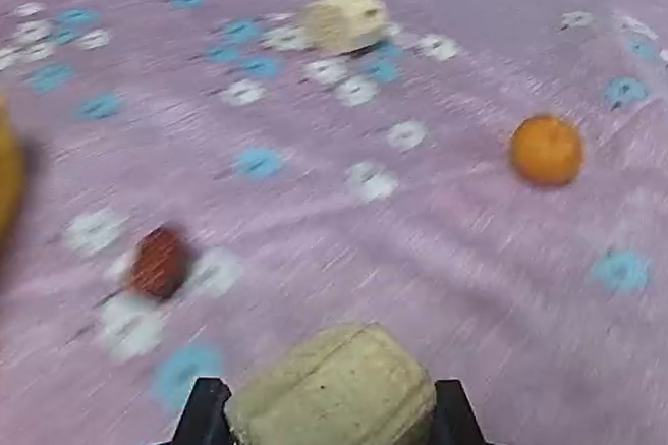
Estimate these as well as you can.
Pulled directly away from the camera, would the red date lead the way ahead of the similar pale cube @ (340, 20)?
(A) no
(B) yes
(A)
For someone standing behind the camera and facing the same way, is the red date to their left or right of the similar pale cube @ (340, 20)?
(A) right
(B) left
(B)
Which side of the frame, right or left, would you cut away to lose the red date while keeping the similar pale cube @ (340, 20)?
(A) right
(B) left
(B)
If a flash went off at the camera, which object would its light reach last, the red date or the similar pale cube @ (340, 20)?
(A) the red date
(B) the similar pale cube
(B)
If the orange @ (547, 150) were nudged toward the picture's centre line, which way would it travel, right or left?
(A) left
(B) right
(A)
